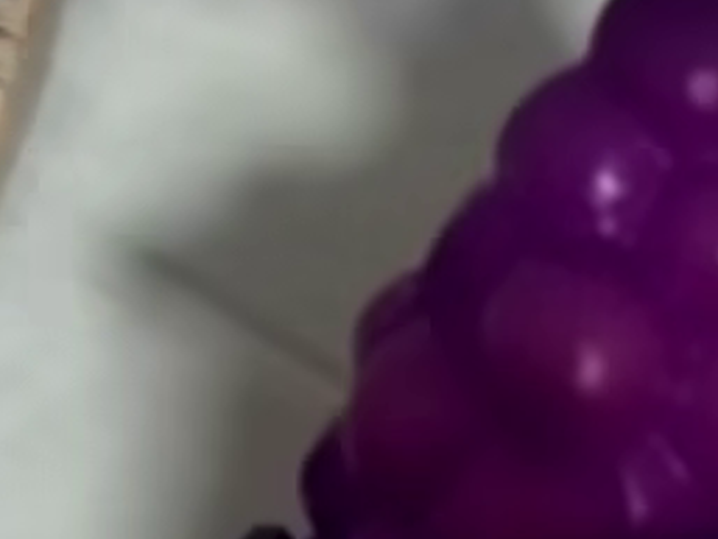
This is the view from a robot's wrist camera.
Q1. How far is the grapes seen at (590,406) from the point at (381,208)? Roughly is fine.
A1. I get 20 cm.

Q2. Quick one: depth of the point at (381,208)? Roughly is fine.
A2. The depth is 30 cm.

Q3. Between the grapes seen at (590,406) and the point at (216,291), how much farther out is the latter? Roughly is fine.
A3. About 20 cm further away.

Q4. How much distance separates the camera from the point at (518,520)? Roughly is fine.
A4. I'd say 10 cm.

